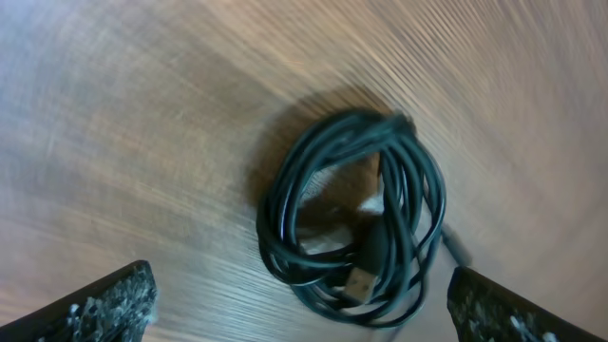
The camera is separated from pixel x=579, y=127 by 21.7 cm.
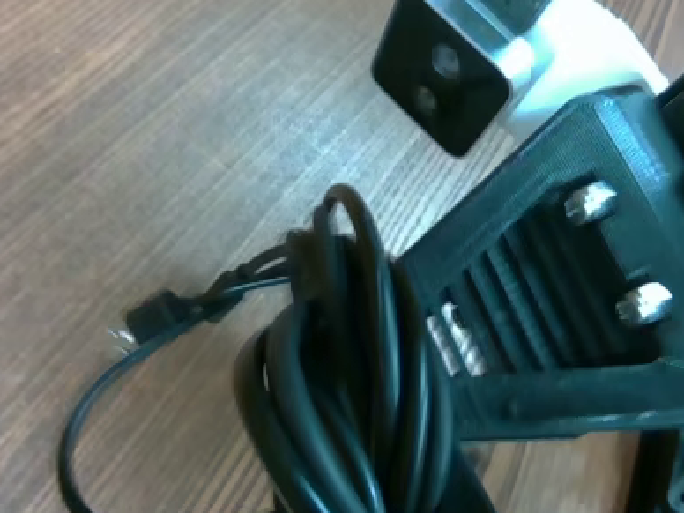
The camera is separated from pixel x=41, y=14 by 23.9 cm.
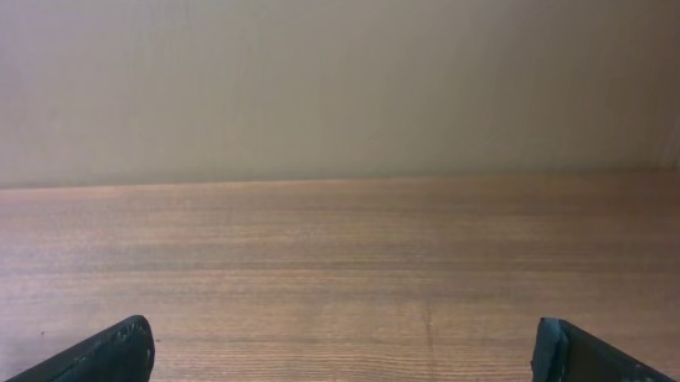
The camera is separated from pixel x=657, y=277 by 38.2 cm.
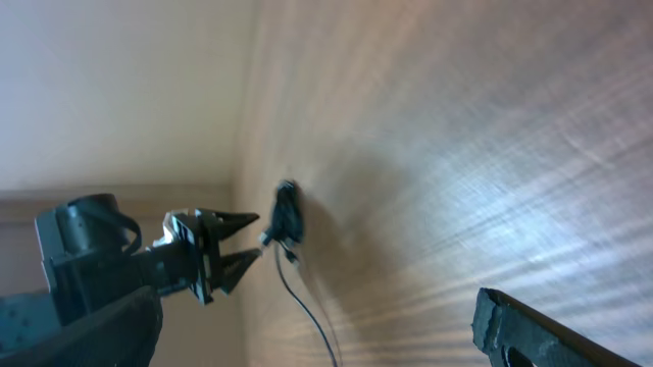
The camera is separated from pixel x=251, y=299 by 75.5 cm.
